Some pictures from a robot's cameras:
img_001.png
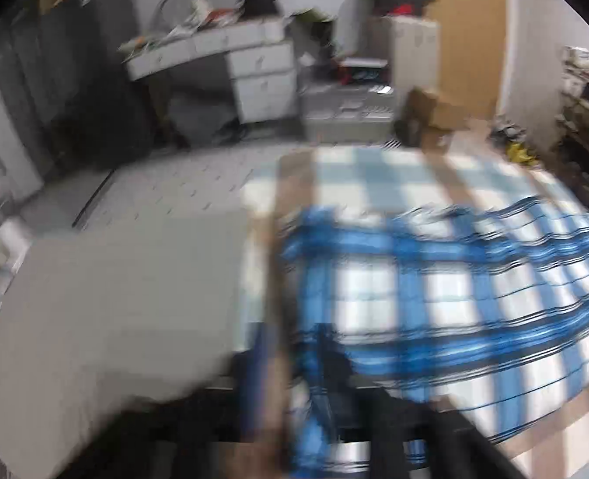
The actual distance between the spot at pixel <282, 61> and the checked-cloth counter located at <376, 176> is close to 47.3 inches.
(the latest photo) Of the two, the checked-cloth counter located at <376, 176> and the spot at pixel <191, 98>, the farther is the spot at pixel <191, 98>.
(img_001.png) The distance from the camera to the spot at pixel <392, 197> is 13.3 inches.
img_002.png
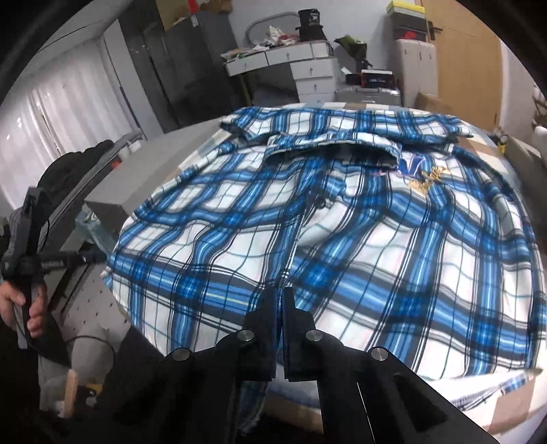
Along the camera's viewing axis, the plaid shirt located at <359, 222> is 7.6 inches out.
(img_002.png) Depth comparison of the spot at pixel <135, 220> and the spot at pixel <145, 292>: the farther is the spot at pixel <135, 220>.
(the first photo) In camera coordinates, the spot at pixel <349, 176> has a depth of 14.7 inches.
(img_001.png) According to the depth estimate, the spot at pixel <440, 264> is 9.2 inches from the camera.
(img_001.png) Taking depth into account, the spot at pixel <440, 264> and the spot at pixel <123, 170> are 76.0 inches apart.
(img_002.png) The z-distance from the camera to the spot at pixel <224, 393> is 1.9 inches.
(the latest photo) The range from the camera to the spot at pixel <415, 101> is 40.3 inches.
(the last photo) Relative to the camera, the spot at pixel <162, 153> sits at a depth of 16.4 inches.
